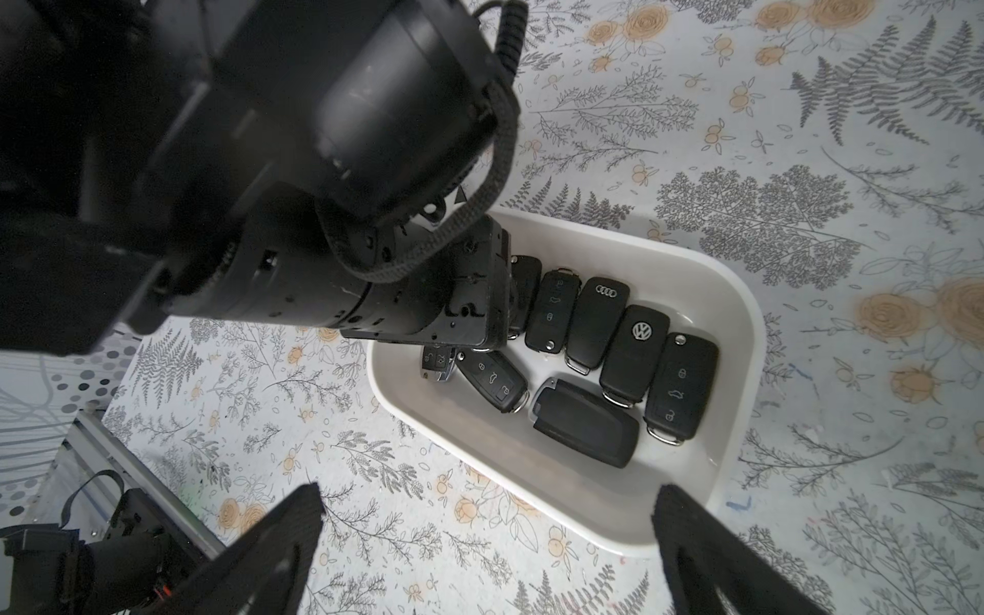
Can you tell me which way the gripper should slide sideways to avoid the black car key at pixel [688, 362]?
Answer:
left
Should the black car key go down or up in the frame in order to reach the shallow white rectangular storage box at pixel [599, 498]?
Answer:
down
Answer left or right: which side of the shallow white rectangular storage box at pixel [599, 498] is the hand on in the photo?
Answer:
left
moving the gripper 30 centimeters forward: do the fingertips end up past the black car key? (yes/no)
Answer:
yes
